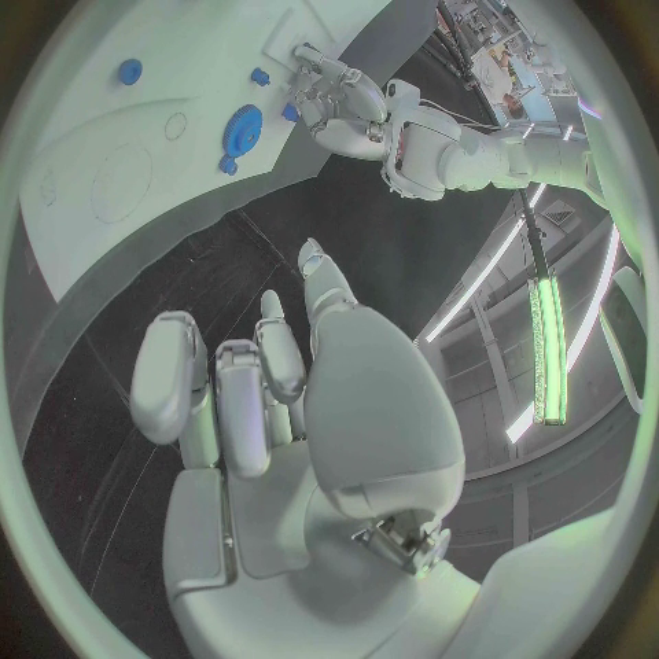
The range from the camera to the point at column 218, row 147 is 16 centimeters.
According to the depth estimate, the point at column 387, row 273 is 106 centimeters from the camera.
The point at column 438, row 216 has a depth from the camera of 92 centimeters.
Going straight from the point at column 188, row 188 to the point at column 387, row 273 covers 106 centimeters.
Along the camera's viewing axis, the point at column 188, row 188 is 17 centimeters out.
